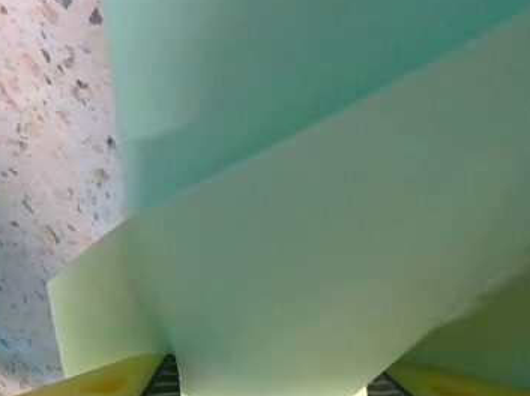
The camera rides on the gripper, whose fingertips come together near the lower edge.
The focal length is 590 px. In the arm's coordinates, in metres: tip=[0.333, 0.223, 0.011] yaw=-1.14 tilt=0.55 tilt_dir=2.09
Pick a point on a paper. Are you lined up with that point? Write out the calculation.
Paper: pixel (290, 272)
Where the gripper would land: (282, 383)
Error right in the picture ≈ 0.002 m
Error up in the picture ≈ 0.023 m
Picture right, in the arm's axes = (cos(yaw), sin(yaw)) = (cos(-1.14), sin(-1.14)) = (0.418, -0.909)
Picture up, in the arm's axes = (-sin(yaw), cos(yaw)) = (0.909, 0.418)
Move = error right * picture right + error up * picture up = 0.002 * (0.418, -0.909) + 0.023 * (0.909, 0.418) = (0.022, 0.008) m
New position = tip + move = (0.333, 0.223) + (0.022, 0.008) = (0.355, 0.231) m
Length of the move = sqrt(0.022^2 + 0.008^2) = 0.023 m
Lined up (within 0.02 m)? 0.023 >= 0.02, so no
